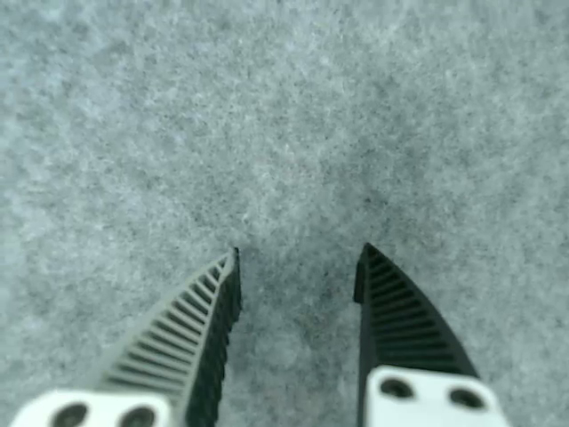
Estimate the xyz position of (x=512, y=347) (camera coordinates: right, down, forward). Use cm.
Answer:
(9.2, 5.3, 16.2)

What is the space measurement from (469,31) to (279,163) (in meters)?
0.084

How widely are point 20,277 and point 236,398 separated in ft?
0.259

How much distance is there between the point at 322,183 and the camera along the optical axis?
13.7 centimetres

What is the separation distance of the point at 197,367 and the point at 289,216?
6.4 centimetres

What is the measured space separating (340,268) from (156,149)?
2.88 inches

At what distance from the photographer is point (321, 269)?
0.140 m

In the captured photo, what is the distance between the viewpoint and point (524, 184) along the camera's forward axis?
15.5cm

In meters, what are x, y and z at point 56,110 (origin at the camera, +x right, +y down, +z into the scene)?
(-0.067, -0.031, 0.118)

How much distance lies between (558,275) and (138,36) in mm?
179

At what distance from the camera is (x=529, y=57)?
0.494ft

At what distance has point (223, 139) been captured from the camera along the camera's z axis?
12.9 cm

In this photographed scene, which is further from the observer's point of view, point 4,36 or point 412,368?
point 4,36

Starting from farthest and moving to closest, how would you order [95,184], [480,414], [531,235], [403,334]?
[531,235], [95,184], [403,334], [480,414]

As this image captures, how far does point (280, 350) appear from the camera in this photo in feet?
0.458

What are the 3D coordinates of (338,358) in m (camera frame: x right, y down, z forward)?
(0.020, 0.052, 0.145)

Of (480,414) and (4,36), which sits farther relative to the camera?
(4,36)

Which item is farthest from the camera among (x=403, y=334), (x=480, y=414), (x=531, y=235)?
(x=531, y=235)

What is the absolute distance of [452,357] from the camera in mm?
86

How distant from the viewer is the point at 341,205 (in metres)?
0.140

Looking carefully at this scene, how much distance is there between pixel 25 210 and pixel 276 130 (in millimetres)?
80

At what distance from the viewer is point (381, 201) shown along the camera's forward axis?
0.143m

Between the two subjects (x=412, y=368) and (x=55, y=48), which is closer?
(x=412, y=368)
